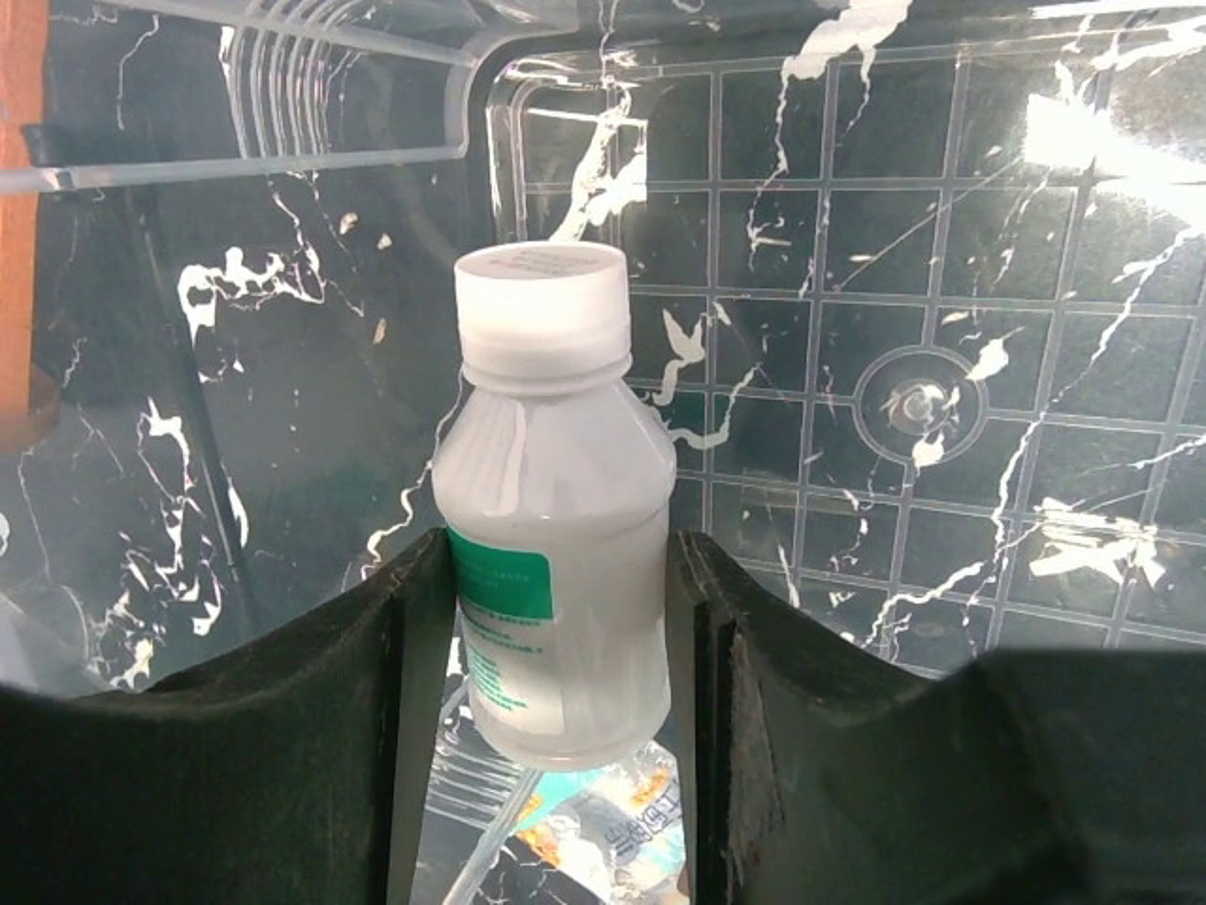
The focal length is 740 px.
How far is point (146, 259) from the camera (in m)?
0.221
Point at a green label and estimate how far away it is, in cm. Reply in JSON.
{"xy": [504, 583], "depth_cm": 12.8}
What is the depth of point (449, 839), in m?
0.273
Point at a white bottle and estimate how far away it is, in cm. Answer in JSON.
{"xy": [554, 462], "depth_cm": 12.1}
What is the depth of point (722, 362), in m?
0.165
